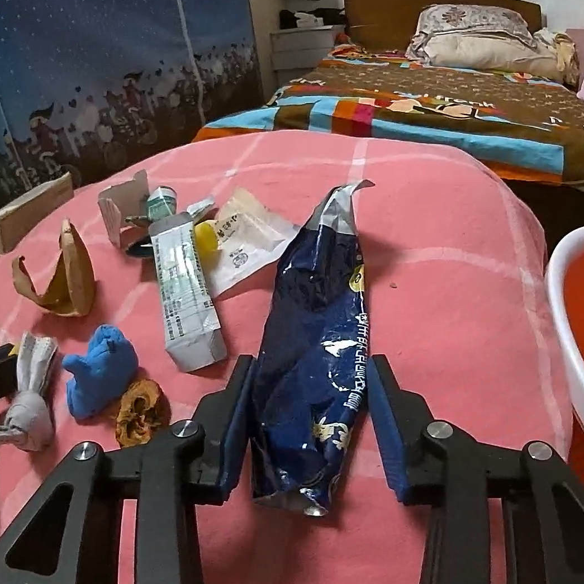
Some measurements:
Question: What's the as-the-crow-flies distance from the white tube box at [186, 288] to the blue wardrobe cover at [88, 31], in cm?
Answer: Approximately 99.2cm

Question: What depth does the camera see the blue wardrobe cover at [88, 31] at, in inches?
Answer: Approximately 24.1in

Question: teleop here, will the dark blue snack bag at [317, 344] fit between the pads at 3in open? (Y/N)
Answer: Y

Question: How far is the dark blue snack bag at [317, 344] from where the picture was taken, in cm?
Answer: Approximately 11.7cm

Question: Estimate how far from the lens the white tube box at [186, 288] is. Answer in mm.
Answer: Approximately 129mm

